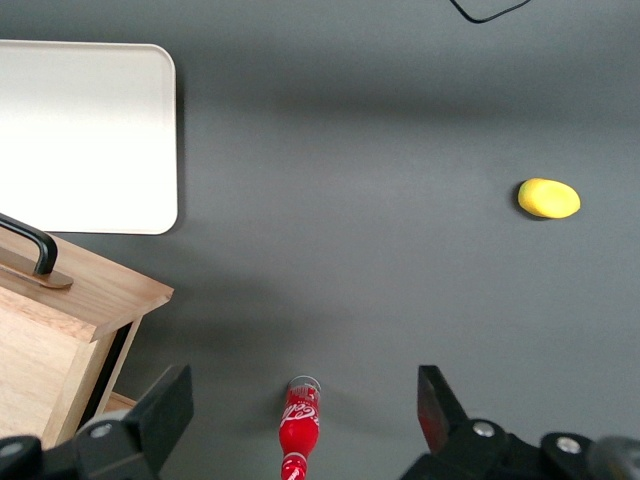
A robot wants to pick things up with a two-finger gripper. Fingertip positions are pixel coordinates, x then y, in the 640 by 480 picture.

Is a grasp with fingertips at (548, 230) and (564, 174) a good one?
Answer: Yes

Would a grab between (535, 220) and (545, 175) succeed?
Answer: Yes

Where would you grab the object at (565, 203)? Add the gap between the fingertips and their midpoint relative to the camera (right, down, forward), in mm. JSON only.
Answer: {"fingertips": [[537, 223], [552, 175]], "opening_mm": 71, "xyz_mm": [322, -59, 559]}

